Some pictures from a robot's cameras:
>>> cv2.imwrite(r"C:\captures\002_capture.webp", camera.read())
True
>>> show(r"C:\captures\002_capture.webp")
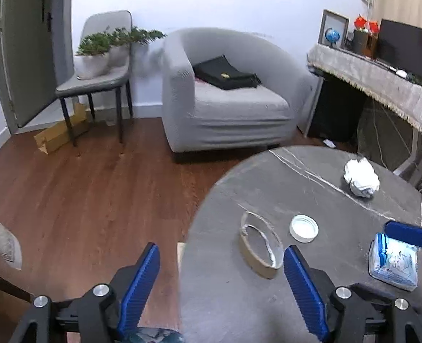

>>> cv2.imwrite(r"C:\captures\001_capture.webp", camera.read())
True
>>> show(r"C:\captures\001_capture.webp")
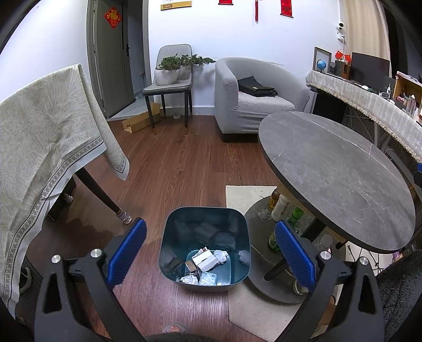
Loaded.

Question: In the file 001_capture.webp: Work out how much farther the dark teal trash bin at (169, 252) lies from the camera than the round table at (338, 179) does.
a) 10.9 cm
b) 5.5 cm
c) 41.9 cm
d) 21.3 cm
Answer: d

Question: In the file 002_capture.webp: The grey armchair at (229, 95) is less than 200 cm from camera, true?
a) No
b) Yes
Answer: b

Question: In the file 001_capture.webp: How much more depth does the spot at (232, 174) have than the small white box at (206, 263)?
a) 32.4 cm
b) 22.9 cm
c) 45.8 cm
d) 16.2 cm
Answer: c

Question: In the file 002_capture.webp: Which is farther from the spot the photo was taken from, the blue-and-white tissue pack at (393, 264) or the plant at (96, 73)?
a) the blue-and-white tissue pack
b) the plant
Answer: b

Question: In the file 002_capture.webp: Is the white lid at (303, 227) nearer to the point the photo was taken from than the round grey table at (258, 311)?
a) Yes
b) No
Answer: b

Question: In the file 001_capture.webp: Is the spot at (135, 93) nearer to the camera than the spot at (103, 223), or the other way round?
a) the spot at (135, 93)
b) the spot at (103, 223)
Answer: b

